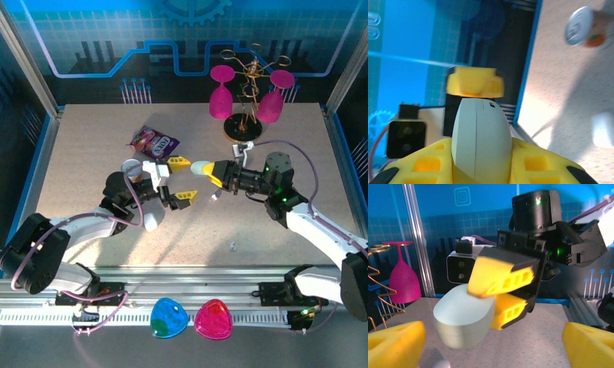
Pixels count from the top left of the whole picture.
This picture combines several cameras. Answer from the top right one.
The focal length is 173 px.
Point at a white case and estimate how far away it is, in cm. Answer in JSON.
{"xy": [605, 129], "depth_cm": 29.1}
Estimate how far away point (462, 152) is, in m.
0.073
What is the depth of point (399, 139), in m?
0.182
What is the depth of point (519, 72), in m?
0.771
